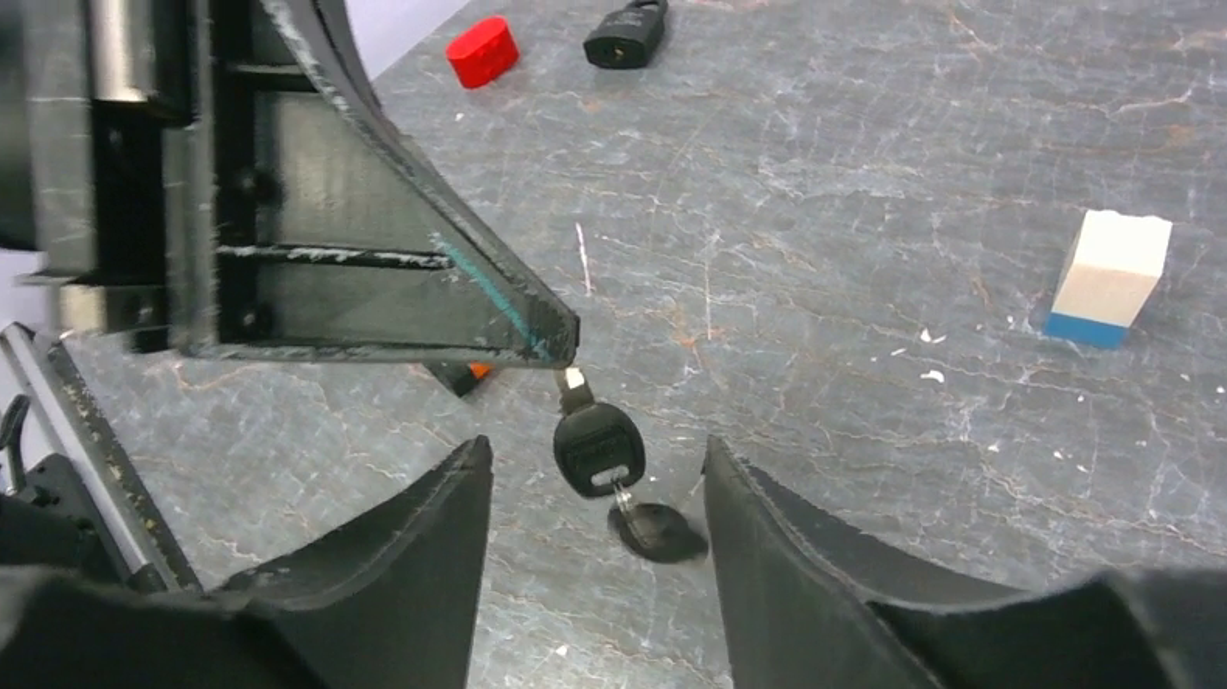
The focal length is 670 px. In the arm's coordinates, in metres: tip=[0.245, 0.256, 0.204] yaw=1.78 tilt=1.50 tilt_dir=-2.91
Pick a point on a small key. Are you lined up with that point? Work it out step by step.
Small key: pixel (595, 438)
Where the gripper would land if it went straight down: (622, 490)
Gap right in the image: about -0.004 m
Gap up in the image: about 0.010 m
Image right, in the arm's axes = (cos(yaw), sin(yaw)) = (cos(1.78), sin(1.78)) = (-0.208, 0.978)
Image up, in the arm's axes = (-sin(yaw), cos(yaw)) = (-0.978, -0.208)
Move = gap right * image right + gap up * image up = -0.004 * (-0.208, 0.978) + 0.010 * (-0.978, -0.208) = (-0.009, -0.006) m
New position = tip + move = (0.245, 0.256) + (-0.009, -0.006) = (0.236, 0.250) m
Distance to move = sqrt((-0.009)^2 + (-0.006)^2) = 0.011 m
Lined up (within 0.02 m)? 0.011 < 0.02, so yes
